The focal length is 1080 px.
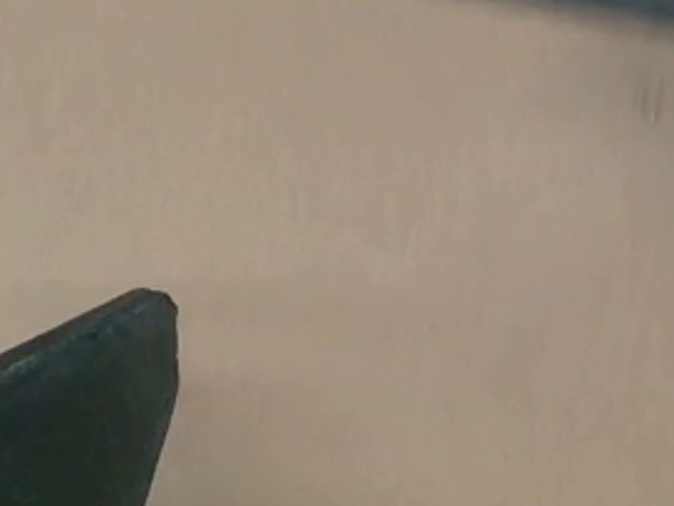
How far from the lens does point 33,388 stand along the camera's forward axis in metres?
0.12

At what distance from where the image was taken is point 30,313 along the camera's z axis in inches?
13.23

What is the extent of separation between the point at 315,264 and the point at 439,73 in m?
0.07

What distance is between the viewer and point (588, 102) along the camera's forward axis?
196 millimetres

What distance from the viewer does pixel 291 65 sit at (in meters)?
0.23

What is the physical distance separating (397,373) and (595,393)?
0.05 metres

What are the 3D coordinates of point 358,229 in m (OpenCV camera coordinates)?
(0.006, -0.006, 0.247)

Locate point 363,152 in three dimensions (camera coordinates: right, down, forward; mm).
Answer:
(6, -22, 235)

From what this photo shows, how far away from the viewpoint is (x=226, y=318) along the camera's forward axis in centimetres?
29.0

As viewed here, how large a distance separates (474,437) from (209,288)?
0.08 metres

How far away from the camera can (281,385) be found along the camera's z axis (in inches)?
11.44

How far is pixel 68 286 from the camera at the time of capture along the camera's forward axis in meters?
0.32

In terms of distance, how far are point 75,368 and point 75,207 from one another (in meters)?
0.18

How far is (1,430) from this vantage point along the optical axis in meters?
0.11

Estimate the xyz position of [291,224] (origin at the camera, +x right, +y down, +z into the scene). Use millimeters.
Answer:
(-10, -7, 259)

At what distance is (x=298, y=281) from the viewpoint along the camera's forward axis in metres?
0.27
